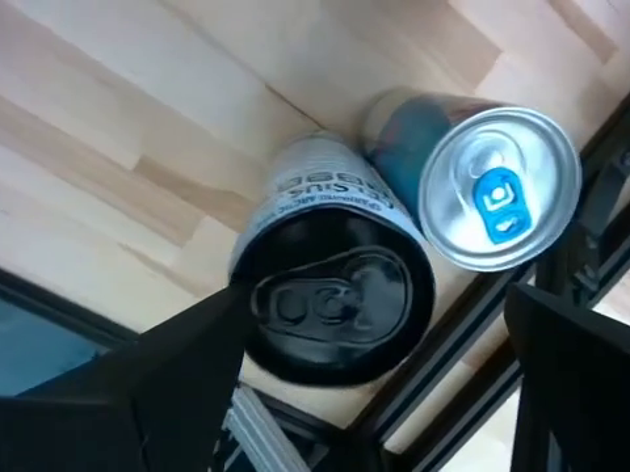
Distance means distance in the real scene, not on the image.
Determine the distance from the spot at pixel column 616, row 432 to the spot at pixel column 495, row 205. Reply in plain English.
The vector from the spot at pixel column 616, row 432 to the spot at pixel column 495, row 205 has a length of 7.4 cm.
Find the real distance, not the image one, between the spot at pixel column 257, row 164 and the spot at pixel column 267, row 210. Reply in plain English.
Measured in 3D, the distance from the spot at pixel column 257, row 164 to the spot at pixel column 267, row 210 is 14.9 cm.
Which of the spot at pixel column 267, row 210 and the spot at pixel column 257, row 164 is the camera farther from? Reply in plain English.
Of the spot at pixel column 267, row 210 and the spot at pixel column 257, row 164, the camera is farther from the spot at pixel column 257, row 164.
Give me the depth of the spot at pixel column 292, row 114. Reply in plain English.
Relative to the camera, the spot at pixel column 292, row 114 sits at a depth of 24.5 cm.
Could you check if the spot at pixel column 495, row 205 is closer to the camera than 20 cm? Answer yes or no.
yes
